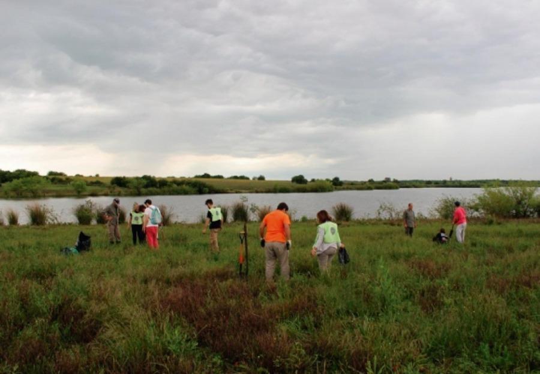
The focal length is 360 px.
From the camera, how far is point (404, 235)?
55.2 ft

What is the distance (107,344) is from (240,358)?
1.81 m

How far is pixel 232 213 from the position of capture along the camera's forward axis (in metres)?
28.8

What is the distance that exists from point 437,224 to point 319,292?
58.7 ft

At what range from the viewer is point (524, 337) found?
486cm

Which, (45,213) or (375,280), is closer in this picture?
(375,280)

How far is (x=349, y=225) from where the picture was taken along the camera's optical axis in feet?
77.0

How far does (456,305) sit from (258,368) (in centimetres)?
368

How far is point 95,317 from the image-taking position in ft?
18.1

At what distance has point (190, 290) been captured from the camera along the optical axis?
22.2ft

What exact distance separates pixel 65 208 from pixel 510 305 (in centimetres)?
4767

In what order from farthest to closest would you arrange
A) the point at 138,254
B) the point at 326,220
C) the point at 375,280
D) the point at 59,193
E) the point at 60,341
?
the point at 59,193, the point at 138,254, the point at 326,220, the point at 375,280, the point at 60,341

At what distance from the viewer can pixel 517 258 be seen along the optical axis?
9.80m

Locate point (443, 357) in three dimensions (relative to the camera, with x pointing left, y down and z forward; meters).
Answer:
(-2.16, 2.12, 4.46)

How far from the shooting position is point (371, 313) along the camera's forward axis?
582 centimetres

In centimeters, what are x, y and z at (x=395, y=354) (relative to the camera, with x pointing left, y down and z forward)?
(-145, 194, 415)

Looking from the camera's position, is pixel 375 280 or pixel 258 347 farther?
pixel 375 280

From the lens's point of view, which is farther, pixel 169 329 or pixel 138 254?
pixel 138 254

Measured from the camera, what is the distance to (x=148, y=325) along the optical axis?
4965 millimetres

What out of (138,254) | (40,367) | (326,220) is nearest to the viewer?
(40,367)

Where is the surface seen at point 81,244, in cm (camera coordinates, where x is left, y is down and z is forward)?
(655, 200, 1243)

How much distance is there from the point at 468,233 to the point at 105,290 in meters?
16.6

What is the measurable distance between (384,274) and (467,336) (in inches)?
83.8
